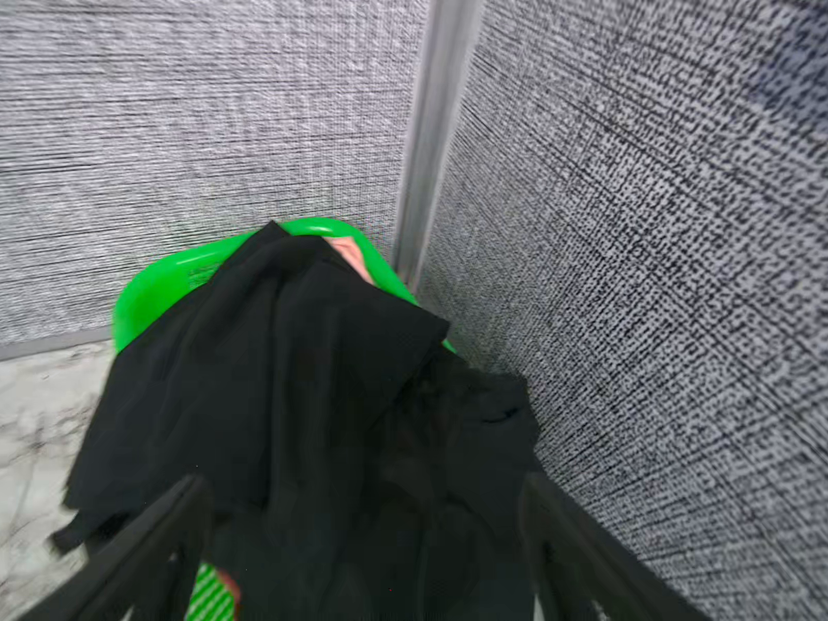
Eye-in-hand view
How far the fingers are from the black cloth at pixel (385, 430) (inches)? 6.7
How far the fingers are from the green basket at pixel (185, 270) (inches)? 13.1
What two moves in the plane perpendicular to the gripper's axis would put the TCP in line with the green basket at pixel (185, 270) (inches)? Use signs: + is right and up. -7.5, -1.7
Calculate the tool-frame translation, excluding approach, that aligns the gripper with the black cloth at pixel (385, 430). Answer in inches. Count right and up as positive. 0.4, -4.3
